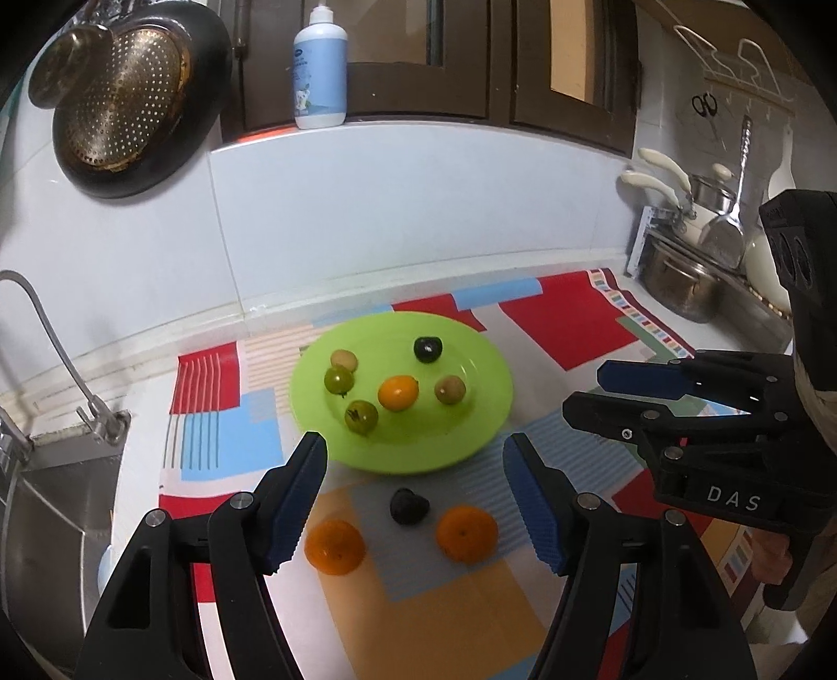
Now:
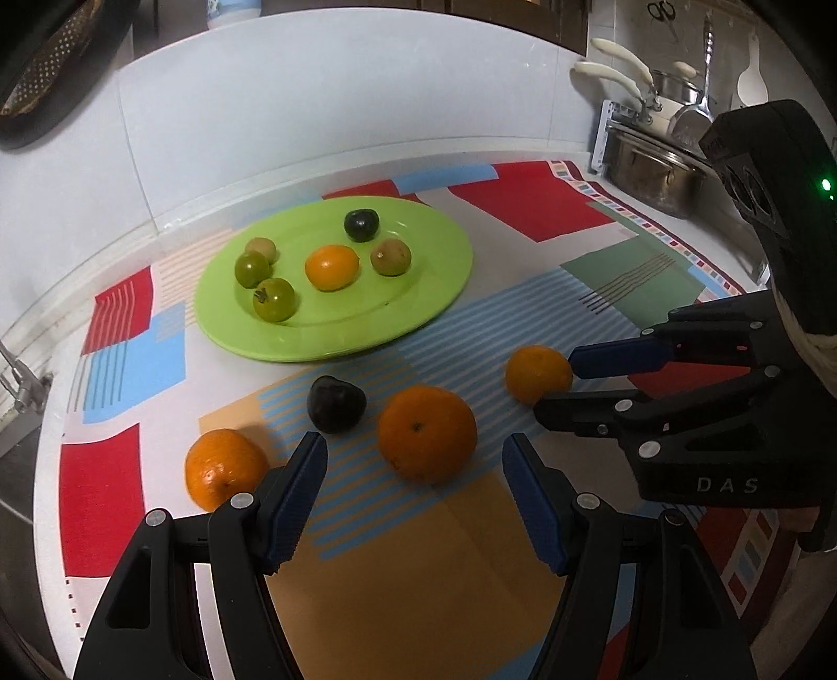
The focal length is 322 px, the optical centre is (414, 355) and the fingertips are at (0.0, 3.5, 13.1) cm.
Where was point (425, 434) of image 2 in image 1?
[469, 538]
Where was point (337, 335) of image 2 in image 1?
[410, 455]
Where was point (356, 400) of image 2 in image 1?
[423, 507]
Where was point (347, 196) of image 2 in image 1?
[414, 311]
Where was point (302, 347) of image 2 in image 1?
[383, 461]
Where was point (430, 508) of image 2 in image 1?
[461, 578]
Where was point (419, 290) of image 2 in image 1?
[471, 420]
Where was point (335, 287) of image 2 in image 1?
[406, 411]
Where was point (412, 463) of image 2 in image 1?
[458, 552]
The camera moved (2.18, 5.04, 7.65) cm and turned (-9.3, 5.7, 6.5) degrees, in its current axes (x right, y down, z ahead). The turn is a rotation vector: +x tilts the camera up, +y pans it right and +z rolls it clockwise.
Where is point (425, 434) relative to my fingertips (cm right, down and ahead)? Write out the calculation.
In image 1: (469, 538)
Lens distortion: too large to triangulate
Depth by eye ≈ 11.6 cm
Right of the camera = (x - centre x) × depth / focal length = (425 - 414) × 11.6 / 322 = 0.4 cm
Down from the camera = (y - centre y) × depth / focal length = (434 - 355) × 11.6 / 322 = 2.8 cm
From the fingertips = (right, down, depth) - fingertips = (0.4, 2.8, 11.6) - (0.0, 3.5, 13.1) = (0.4, -0.7, -1.5) cm
Between the fingers? yes
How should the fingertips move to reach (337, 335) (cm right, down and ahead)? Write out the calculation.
In image 1: (410, 455)
Lens distortion: too large to triangulate
Depth by eye ≈ 17.4 cm
Right of the camera = (x - centre x) × depth / focal length = (337 - 414) × 17.4 / 322 = -4.2 cm
Down from the camera = (y - centre y) × depth / focal length = (335 - 355) × 17.4 / 322 = -1.1 cm
From the fingertips = (right, down, depth) - fingertips = (-4.2, -1.1, 17.4) - (0.0, 3.5, 13.1) = (-4.2, -4.6, 4.3) cm
Between the fingers? no
